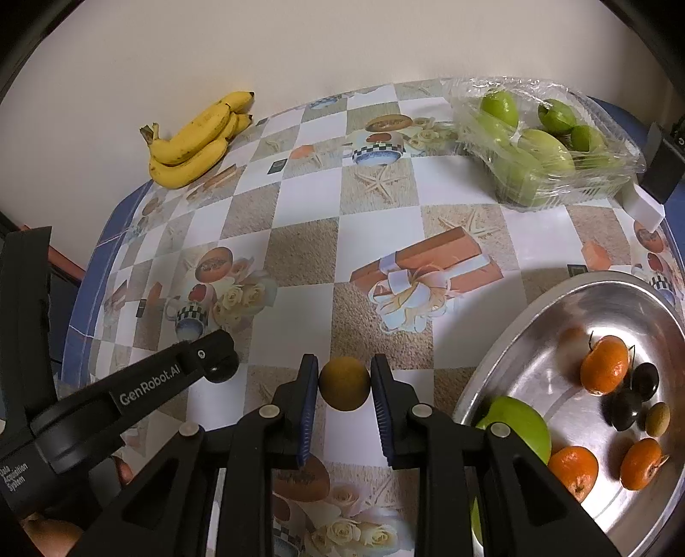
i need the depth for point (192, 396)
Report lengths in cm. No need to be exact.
19 centimeters
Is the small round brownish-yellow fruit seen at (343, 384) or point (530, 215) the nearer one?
the small round brownish-yellow fruit seen at (343, 384)
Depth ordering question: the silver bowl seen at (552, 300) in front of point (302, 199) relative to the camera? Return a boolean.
true
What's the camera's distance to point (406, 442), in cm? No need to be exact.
7 centimeters
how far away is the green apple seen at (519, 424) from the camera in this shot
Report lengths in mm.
91 millimeters
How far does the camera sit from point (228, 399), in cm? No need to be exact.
18 centimeters
